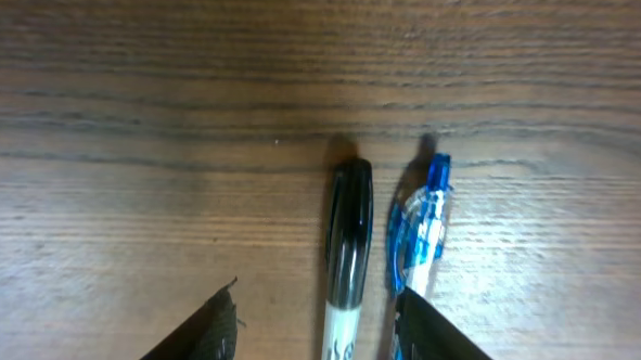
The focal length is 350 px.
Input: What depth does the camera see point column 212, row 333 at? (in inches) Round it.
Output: 3 in
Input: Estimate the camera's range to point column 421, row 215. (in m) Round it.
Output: 0.11 m
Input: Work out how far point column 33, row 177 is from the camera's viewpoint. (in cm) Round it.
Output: 12 cm
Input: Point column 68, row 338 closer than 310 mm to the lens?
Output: Yes
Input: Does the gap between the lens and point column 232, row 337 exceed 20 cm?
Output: No
